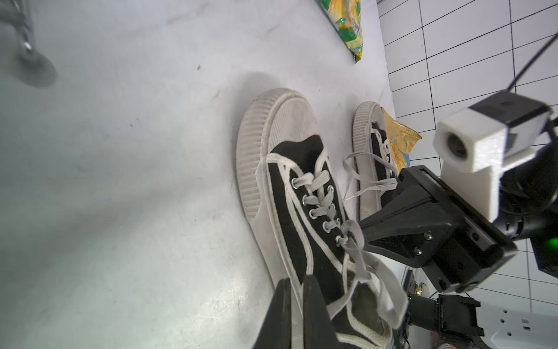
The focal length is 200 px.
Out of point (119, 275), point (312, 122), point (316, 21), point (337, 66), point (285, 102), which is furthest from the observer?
point (337, 66)

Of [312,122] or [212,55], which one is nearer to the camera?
[212,55]

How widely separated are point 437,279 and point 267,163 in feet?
0.553

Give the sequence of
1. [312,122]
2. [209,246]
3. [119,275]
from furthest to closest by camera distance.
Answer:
1. [312,122]
2. [209,246]
3. [119,275]

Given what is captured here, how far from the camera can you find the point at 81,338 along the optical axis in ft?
0.304

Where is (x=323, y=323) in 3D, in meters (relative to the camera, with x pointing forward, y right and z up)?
(0.062, 0.011, -0.044)

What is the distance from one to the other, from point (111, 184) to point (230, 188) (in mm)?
72

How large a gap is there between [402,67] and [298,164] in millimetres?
603

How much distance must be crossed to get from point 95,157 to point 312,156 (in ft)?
0.493

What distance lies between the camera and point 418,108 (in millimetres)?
587

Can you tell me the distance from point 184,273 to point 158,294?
0.054 ft

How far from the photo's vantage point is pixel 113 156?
0.106 meters

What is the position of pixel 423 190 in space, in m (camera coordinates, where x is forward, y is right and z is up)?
(0.174, 0.120, -0.013)

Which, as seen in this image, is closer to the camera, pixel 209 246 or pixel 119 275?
pixel 119 275

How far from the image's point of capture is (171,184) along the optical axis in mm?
126

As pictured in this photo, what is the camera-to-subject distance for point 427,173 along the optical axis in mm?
191

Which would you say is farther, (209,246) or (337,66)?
(337,66)

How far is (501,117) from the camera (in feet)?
0.380

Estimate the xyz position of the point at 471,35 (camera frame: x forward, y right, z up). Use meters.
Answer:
(0.479, 0.449, 0.321)

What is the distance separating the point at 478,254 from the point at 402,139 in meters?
0.425

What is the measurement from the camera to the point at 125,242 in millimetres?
107

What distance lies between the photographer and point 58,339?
0.088m

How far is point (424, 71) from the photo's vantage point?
553mm
